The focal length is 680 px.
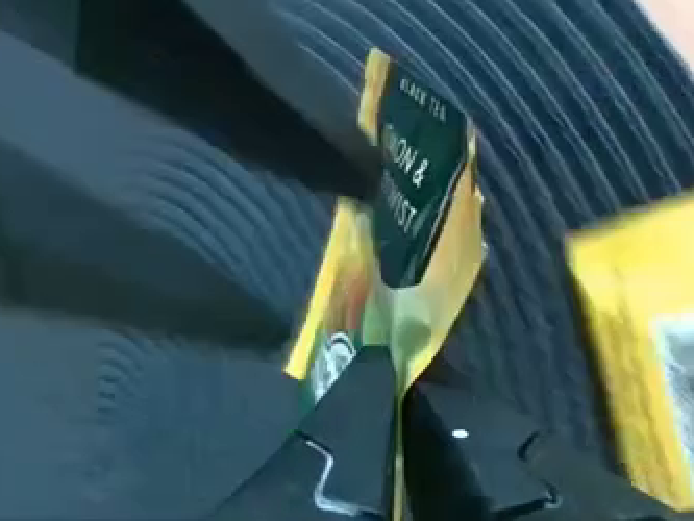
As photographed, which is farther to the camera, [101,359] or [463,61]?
[101,359]

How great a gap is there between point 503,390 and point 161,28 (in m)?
0.087

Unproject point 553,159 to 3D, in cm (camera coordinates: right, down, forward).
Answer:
(3.8, -1.9, 12.5)

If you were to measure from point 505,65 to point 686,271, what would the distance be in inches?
2.09

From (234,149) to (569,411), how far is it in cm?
7.4

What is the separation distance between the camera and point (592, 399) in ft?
0.387

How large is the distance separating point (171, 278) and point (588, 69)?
3.32 inches

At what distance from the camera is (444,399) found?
85 mm

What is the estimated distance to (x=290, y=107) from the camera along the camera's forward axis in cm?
9.6

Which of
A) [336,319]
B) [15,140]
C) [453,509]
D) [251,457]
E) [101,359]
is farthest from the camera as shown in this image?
[15,140]

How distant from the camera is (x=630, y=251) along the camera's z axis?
11.2 centimetres

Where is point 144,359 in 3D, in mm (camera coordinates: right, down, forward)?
(-59, 29, 198)

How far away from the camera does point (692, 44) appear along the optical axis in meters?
0.114

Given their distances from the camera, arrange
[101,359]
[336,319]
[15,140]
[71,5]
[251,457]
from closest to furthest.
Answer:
[71,5], [336,319], [251,457], [101,359], [15,140]

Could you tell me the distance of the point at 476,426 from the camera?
0.076 metres

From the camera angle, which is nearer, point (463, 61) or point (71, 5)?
point (71, 5)

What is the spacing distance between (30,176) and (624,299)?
0.297 feet

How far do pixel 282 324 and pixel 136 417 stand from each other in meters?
0.126

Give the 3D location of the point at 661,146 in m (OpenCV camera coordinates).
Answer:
(0.053, -0.019, 0.114)

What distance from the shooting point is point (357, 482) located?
0.063 meters

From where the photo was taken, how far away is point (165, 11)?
0.308 feet

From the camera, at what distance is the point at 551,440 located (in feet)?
0.241

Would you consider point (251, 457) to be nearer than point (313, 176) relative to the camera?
No
